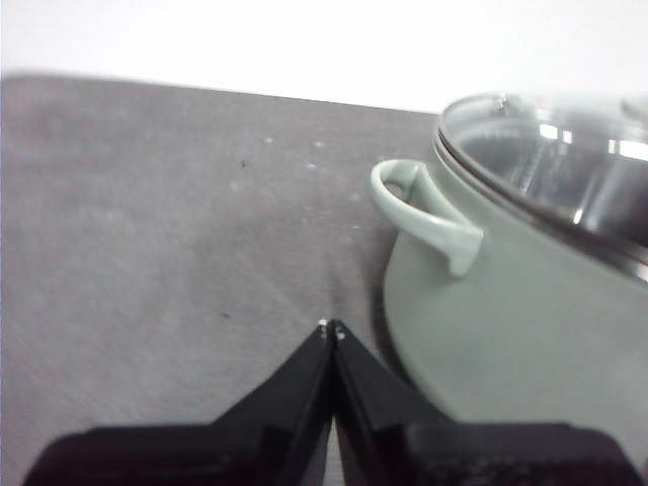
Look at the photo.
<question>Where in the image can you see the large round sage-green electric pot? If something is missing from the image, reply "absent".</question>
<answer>(528, 325)</answer>
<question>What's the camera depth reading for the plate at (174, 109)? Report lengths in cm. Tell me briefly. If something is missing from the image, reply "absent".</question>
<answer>absent</answer>
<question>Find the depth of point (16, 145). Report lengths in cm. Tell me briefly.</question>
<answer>Its depth is about 45.0 cm.</answer>
